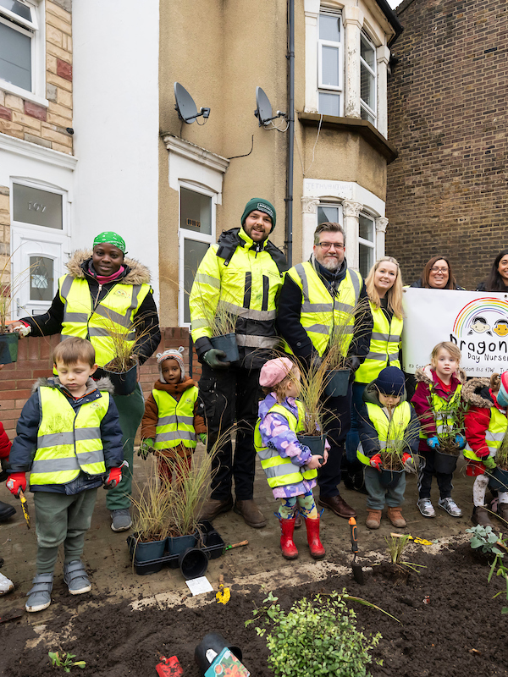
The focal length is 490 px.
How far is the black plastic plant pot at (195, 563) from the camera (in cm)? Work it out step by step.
Opposite edges: (193, 547), (193, 578)
Physical span ≈ 18.2 cm
Span in the image = 578 − 547 = 31 px
Distance from the camera = focal length × physical span ÷ span in the image = 490 × 18.2 ÷ 31 = 287.7 cm
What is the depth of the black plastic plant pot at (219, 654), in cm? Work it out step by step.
Opposite edges: (194, 654), (241, 654)
Physical span ≈ 19.6 cm
Span in the image = 241 − 194 = 47 px
Distance from the camera = focal length × physical span ÷ span in the image = 490 × 19.6 ÷ 47 = 204.3 cm
